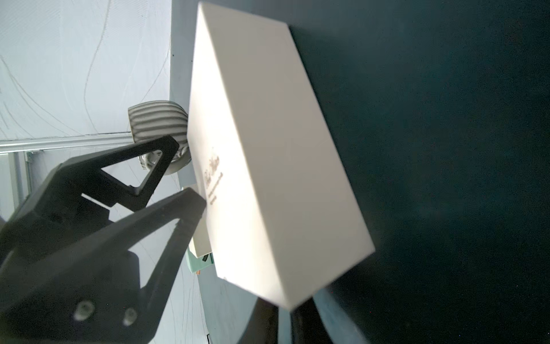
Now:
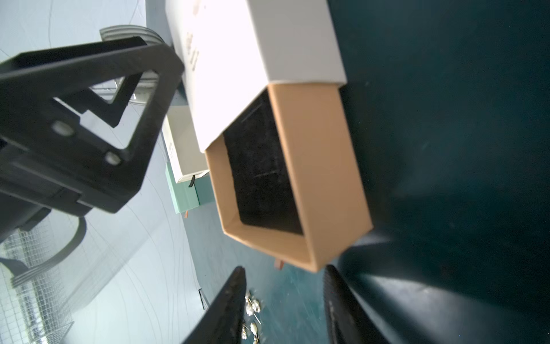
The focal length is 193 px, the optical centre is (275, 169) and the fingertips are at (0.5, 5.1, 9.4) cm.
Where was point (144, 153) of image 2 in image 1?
[161, 298]
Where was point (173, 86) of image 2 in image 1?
[195, 225]
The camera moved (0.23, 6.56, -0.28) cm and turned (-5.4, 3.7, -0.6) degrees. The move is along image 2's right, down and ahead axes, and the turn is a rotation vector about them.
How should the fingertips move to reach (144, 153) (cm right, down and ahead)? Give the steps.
Same point in image 1: (161, 298)
Lens distortion: small
Corrected for the turn = (161, 298) rotated by (5.4, -3.7, 0.6) degrees = (149, 276)
Parallax in y = 276 - 153 = 123 px
Pixels from centre = 276 - 169 = 107 px
Depth = (focal length × move down - pixels from centre × move ahead) / parallax = (193 × 6.56 - 107 × (-0.28)) / 123 = (1266.08 - (-29.96)) / 123 = 1296.04 / 123 = 10.5 cm
Right of the camera = (x - centre x) × depth / focal length = (144 - 275) × 10.5 / 193 = -7.1 cm
Down from the camera = (y - centre y) × depth / focal length = (153 - 169) × 10.5 / 193 = -0.9 cm
From the fingertips = (right, down, depth) - fingertips = (-7.1, -0.9, 10.5) - (0.5, 5.1, 9.4) = (-7.6, -6.0, 1.1) cm
If I closed now, would that point be between the fingertips? no
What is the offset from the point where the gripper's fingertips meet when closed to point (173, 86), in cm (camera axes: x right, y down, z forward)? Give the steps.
Same point in image 1: (195, 225)
Lens distortion: small
Corrected for the turn = (195, 225) rotated by (5.4, -3.7, 0.6) degrees = (181, 206)
Parallax in y = 206 - 86 = 120 px
Pixels from centre = 206 - 169 = 37 px
Depth = (focal length × move down - pixels from centre × move ahead) / parallax = (193 × 6.56 - 37 × (-0.28)) / 120 = (1266.08 - (-10.36)) / 120 = 1276.44 / 120 = 10.6 cm
Right of the camera ≈ -5.6 cm
Down from the camera ≈ -4.3 cm
From the fingertips = (right, down, depth) - fingertips = (-5.6, -4.3, 10.6) - (0.5, 5.1, 9.4) = (-6.1, -9.4, 1.2) cm
If I closed now, would that point be between the fingertips? no
